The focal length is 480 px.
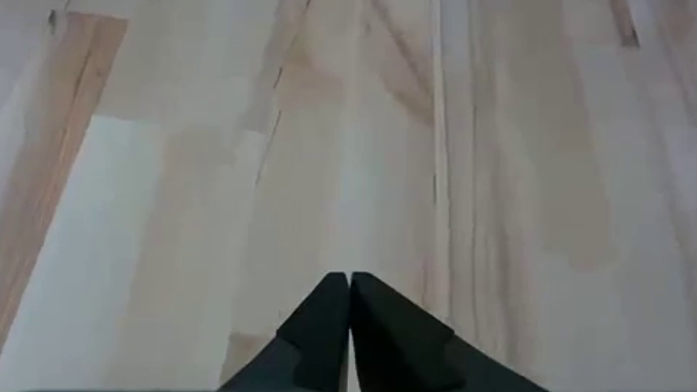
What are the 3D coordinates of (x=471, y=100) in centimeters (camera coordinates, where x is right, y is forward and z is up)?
(7.1, 28.7, 5.6)

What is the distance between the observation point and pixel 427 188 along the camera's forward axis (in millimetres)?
254

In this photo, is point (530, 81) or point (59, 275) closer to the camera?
point (59, 275)

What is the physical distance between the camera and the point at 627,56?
0.33m

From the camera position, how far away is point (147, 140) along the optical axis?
0.24 m

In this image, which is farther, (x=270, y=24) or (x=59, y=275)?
(x=270, y=24)

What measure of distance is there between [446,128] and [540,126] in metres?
0.06

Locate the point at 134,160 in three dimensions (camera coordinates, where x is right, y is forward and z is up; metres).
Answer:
(-0.110, 0.234, 0.018)

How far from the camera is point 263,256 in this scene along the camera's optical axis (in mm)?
222

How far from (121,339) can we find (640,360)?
23.5cm

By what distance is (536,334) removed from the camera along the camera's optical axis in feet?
0.74

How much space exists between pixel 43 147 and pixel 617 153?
0.31 meters

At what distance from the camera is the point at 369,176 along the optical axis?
0.825 ft

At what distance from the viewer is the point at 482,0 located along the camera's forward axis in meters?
0.33

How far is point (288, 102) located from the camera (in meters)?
0.27

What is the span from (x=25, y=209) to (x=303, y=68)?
0.541 feet

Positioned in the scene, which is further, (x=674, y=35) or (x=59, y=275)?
(x=674, y=35)

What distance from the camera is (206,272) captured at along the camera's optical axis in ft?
0.70

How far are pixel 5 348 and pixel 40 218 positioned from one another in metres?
0.06

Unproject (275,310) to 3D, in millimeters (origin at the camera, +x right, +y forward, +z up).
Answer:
(-33, 211, -52)

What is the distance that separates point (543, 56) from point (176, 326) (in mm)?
270
